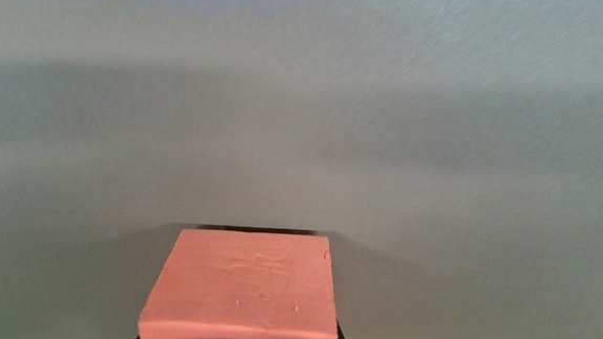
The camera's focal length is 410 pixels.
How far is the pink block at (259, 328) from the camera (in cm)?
12.1
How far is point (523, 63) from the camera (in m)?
0.153
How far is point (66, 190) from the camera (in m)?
0.180
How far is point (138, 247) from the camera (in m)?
0.188
